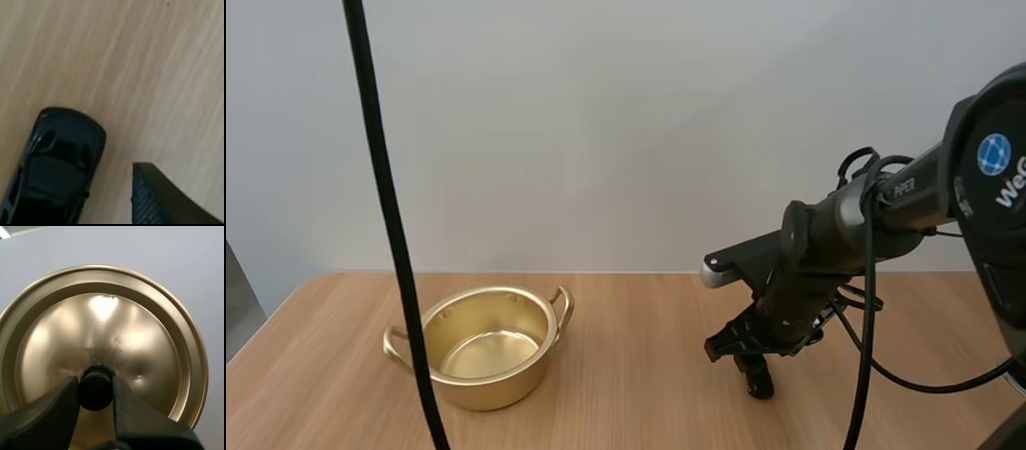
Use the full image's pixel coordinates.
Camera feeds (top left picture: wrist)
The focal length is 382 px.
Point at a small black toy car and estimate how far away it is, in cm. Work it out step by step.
Location: (46, 211)
Opposite edges: (6, 191), (78, 221)
Span in the image = sqrt((78 - 6)**2 + (221 - 191)**2) = 78 px
True span ~ 2.7 cm
Distance = focal length * true span / span in the image = 382 * 2.7 / 78 = 13.2 cm
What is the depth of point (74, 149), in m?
0.136
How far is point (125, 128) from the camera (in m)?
0.154
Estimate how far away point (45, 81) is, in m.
0.151
